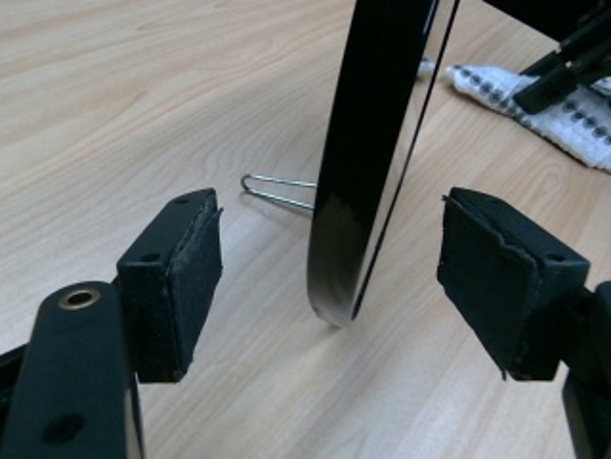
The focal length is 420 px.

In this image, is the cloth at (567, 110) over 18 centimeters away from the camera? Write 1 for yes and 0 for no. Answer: 1
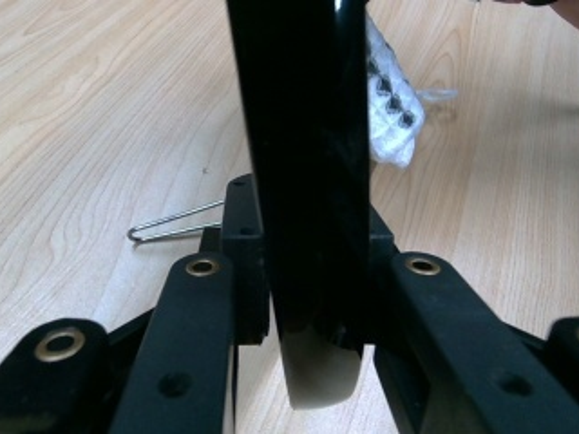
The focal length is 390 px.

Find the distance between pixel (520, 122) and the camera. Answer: 30.2 centimeters
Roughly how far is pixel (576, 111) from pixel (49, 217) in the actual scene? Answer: 37.9 centimeters
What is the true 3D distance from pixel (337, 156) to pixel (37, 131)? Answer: 24.2 centimeters
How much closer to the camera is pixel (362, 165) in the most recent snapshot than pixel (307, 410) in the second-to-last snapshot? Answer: 11.1 centimeters
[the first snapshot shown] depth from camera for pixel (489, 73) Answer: 34.6 centimeters
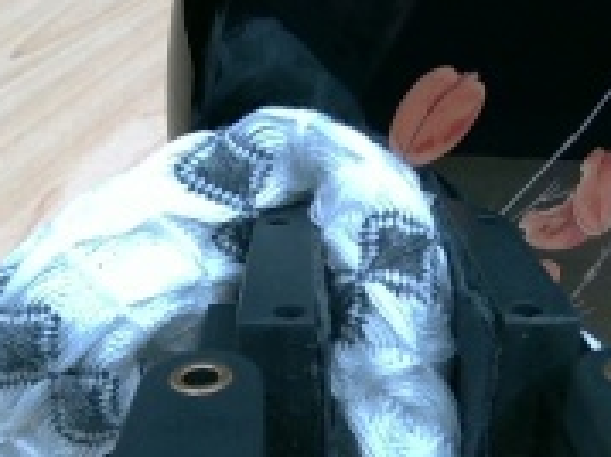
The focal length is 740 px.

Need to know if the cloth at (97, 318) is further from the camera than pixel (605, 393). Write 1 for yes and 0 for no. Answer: 1
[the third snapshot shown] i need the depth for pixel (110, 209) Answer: 9.7 centimeters
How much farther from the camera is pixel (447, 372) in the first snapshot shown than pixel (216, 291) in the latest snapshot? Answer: 10.4 centimeters
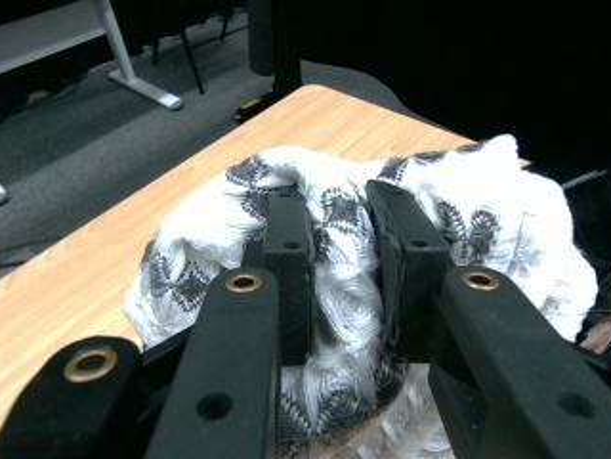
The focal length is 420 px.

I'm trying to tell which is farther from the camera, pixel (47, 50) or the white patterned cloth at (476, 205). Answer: pixel (47, 50)
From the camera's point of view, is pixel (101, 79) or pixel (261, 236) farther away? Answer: pixel (101, 79)
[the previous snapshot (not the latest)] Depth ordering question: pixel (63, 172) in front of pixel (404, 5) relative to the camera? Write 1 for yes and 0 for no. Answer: 0
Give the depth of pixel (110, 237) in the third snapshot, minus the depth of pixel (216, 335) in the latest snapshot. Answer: 3.4 centimeters
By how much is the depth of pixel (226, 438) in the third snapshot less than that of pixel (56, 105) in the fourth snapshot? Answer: 181.8 centimeters
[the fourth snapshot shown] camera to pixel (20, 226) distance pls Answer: 137.4 centimeters
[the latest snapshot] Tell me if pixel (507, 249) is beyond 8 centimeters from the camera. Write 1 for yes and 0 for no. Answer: 1
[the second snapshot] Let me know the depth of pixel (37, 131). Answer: 23.3 centimeters
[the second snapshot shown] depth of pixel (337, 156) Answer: 6.2 centimeters
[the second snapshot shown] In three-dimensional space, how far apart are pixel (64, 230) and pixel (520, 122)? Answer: 31.8 centimeters
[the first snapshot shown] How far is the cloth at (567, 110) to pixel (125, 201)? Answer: 33.4 centimeters
